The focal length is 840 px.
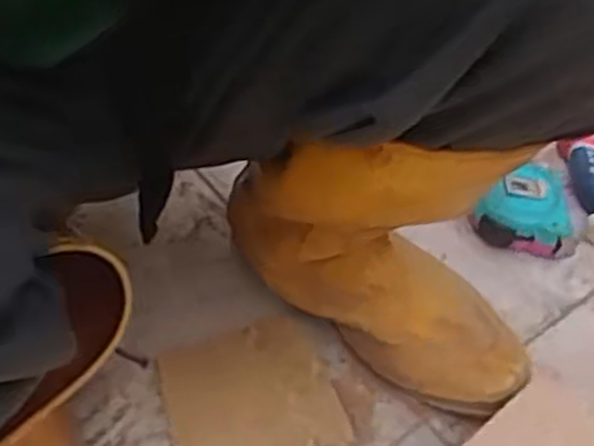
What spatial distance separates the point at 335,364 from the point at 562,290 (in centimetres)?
20.1

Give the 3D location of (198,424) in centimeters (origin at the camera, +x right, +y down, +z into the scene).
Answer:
(-6.6, 13.3, 57.0)

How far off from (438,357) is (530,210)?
6.97 inches

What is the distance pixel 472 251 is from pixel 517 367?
0.138 meters

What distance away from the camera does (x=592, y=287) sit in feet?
2.279

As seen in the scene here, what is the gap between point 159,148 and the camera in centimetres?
45.2

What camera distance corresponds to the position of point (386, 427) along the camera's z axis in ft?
1.972

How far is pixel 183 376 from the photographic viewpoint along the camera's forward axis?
589mm

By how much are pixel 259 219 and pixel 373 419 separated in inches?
6.51

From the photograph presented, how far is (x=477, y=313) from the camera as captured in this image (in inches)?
24.39

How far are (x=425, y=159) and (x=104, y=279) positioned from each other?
14.3cm

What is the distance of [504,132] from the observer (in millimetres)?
331

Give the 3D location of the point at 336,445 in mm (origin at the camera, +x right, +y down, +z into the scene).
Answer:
(26, 146, 569)

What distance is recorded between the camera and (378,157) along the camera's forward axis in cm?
36.8

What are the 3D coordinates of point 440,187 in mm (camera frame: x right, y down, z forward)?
(70, -18, 409)

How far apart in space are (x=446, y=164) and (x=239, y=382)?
0.921ft

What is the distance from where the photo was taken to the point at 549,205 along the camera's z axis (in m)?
0.700

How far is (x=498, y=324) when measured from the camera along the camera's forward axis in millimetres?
619
